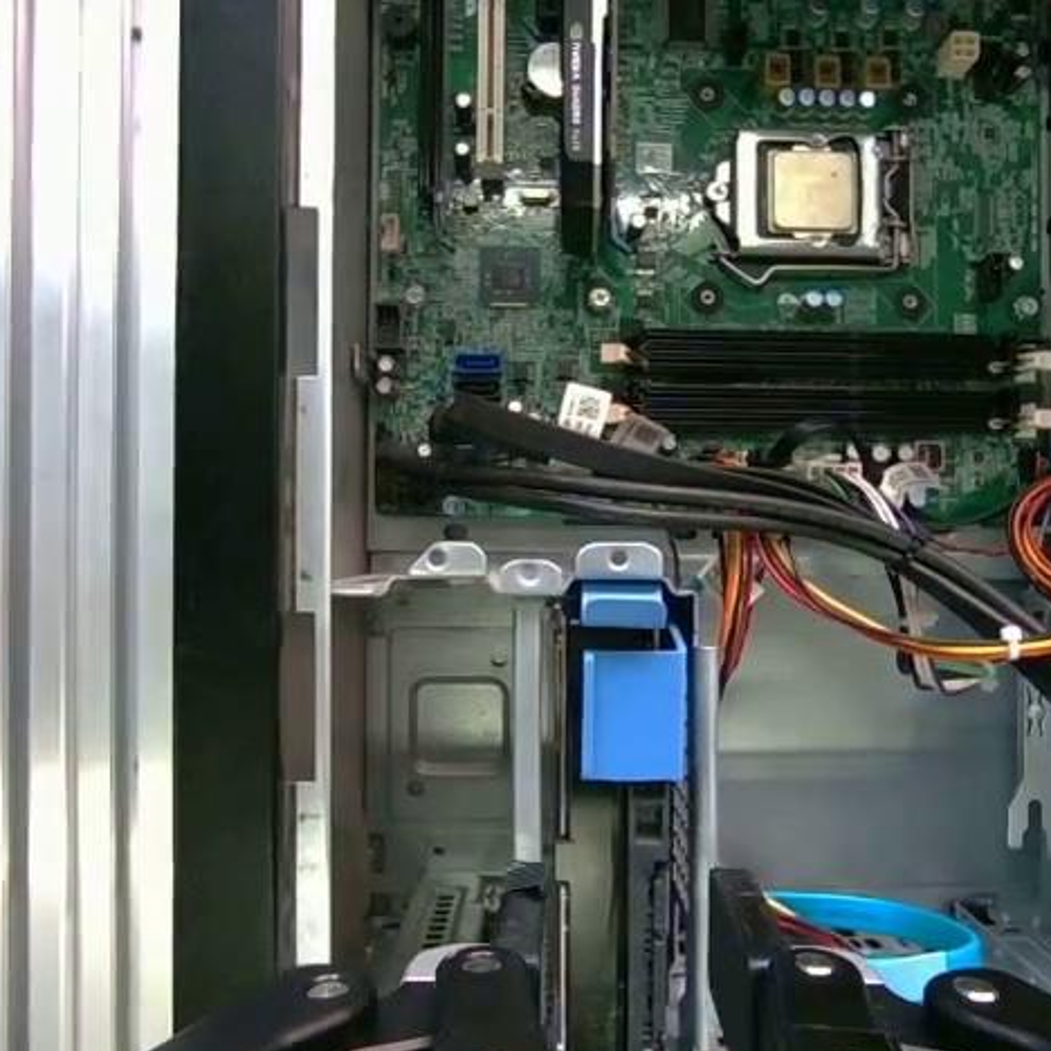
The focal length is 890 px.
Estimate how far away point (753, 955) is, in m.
0.119
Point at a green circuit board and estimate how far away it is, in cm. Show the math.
Location: (477, 275)
Edges: (378, 222), (1043, 222)
Size in pixels = 1043 − 378 = 665 px
Physical size ≈ 24.3 cm
Depth = focal length × physical size ÷ size in pixels = 890 × 24.3 ÷ 665 = 32.5 cm
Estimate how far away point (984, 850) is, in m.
0.339
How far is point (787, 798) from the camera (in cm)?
33.5
